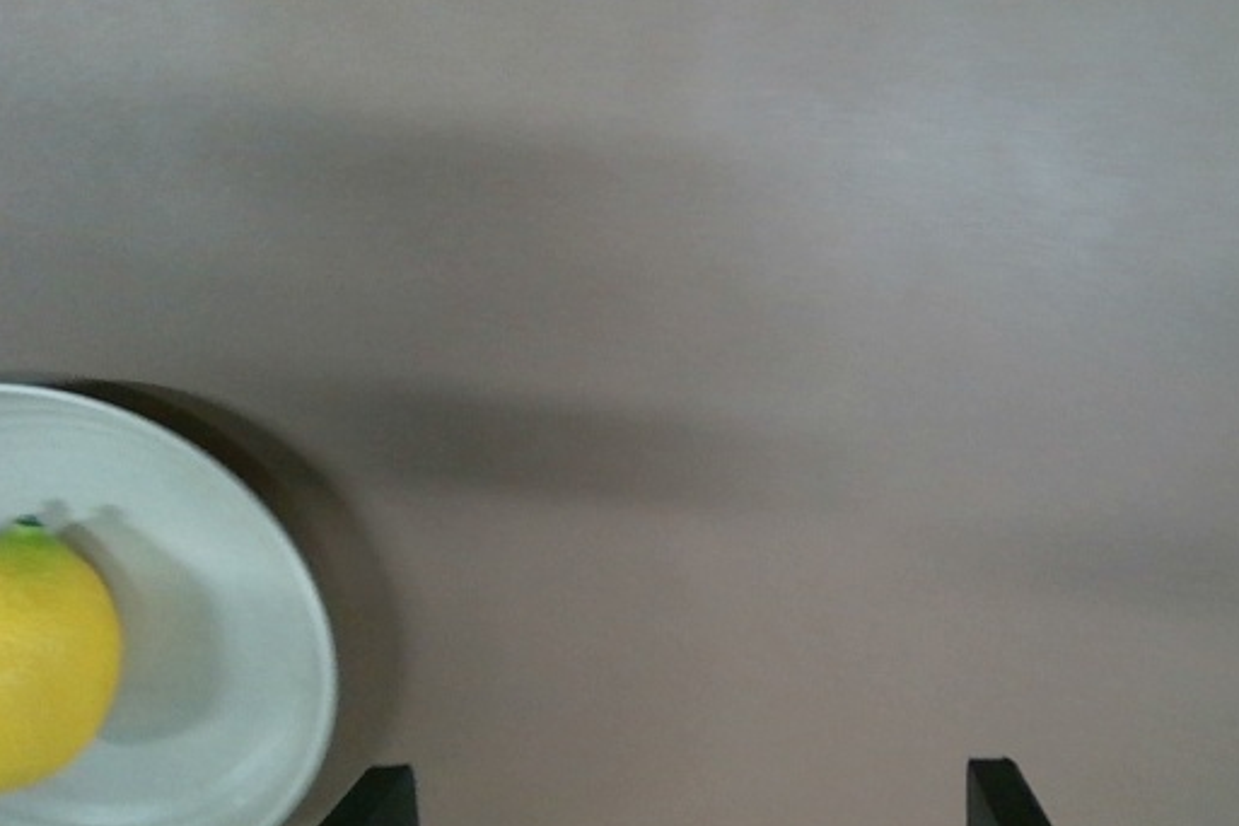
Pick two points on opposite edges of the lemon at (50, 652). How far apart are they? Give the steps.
Actual span ≈ 7.9 cm
Endpoints: (50, 534), (50, 776)
Span in the image = 776 - 534 = 242 px
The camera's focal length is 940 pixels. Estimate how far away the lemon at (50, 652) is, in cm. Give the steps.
Distance = focal length × actual span / span in the image = 940 × 7.9 / 242 = 30.7 cm
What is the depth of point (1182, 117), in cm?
31.2
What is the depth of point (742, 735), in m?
0.368
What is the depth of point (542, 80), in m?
0.299
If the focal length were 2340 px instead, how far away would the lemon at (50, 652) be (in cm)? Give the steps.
Distance = focal length × actual span / span in the image = 2340 × 7.9 / 242 = 76.4 cm
